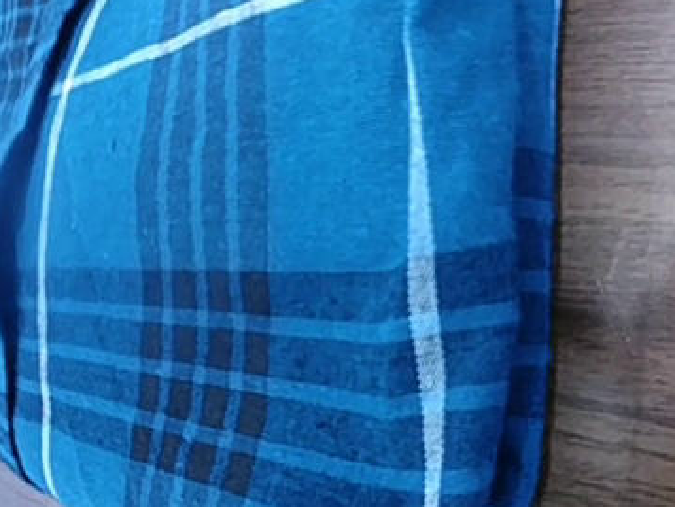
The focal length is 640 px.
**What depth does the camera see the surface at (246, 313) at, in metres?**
0.103 m, roughly.

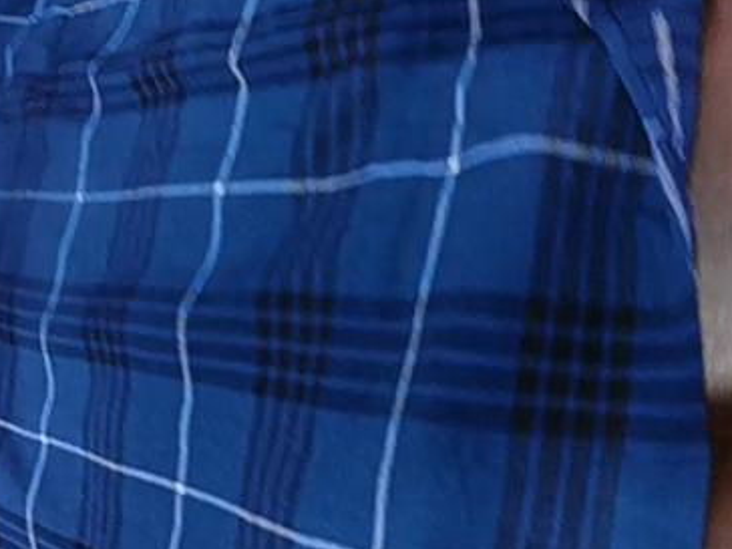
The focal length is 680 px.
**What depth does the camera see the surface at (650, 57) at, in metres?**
0.187 m, roughly.

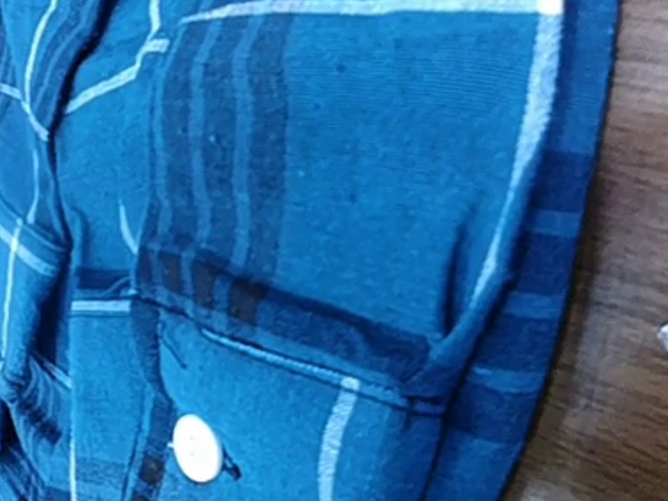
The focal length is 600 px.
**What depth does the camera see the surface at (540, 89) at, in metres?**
0.066 m, roughly.

